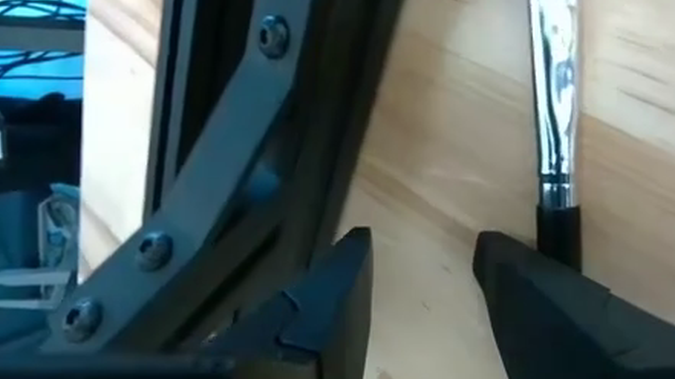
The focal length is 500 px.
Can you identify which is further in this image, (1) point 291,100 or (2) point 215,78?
(2) point 215,78

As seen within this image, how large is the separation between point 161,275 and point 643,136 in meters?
0.098

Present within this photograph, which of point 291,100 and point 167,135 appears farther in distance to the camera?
point 167,135

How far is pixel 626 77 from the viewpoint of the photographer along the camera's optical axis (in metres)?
0.079

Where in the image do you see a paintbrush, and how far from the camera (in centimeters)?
[556, 66], 8.6 centimeters

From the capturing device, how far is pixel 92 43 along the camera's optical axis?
0.835ft

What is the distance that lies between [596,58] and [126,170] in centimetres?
22.2

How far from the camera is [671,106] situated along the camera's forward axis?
7.5 cm

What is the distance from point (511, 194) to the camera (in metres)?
0.100

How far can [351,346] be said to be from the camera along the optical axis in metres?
0.080

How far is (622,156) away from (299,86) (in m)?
0.064

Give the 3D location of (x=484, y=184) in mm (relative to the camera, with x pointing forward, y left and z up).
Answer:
(104, -32, 1)

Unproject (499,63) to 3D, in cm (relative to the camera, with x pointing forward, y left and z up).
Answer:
(9.6, -3.3, 2.5)

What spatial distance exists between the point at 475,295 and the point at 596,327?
0.161 feet

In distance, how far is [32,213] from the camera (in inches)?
59.75

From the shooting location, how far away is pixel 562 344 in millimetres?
68

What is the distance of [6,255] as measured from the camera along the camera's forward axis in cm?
157.2
